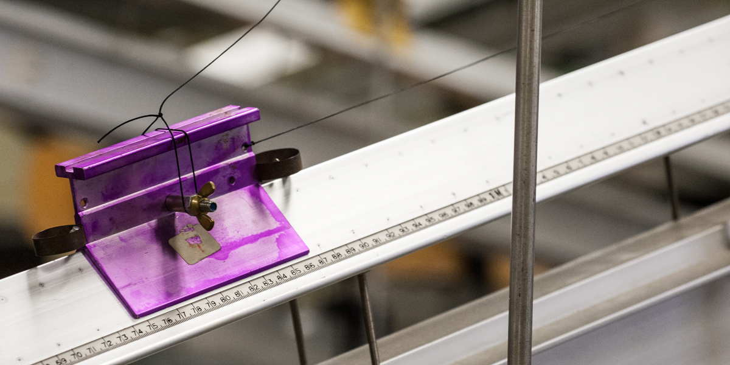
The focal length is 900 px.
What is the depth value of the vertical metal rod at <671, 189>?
79.3 centimeters
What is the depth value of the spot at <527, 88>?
47.1 centimeters
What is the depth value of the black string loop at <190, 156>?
57.8 centimeters
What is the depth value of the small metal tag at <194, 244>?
57.2 centimeters
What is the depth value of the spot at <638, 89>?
72.2 centimeters
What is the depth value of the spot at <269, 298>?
56.7 centimeters
